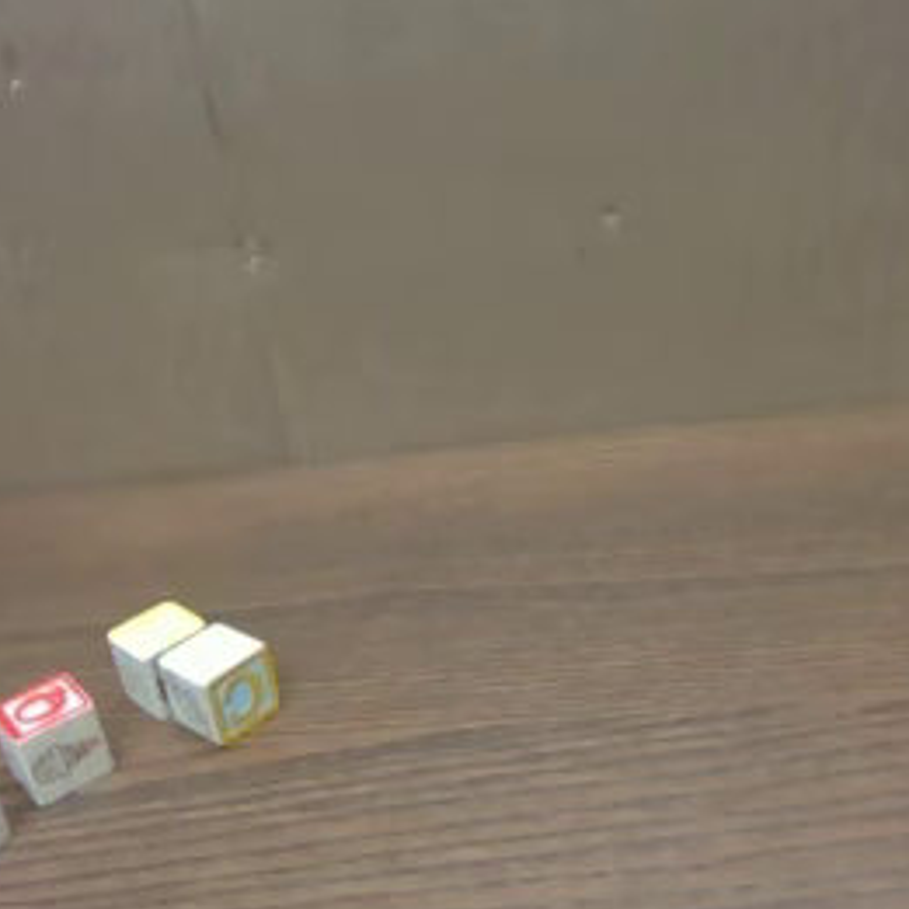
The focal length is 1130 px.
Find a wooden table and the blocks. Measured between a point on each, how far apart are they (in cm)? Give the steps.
Wooden table: at (851, 659), depth ≈ 41.6 cm
Blocks: at (43, 740), depth ≈ 39.6 cm
Difference across the image ≈ 29.1 cm
Depth difference = 41.6 - 39.6 = 2.0 cm
Straight-line distance = √(difference across the image² + depth difference²) = √(29.1² + 2.0²) = 29.2 cm
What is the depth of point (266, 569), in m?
0.54
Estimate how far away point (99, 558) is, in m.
0.58
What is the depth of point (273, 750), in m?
0.42
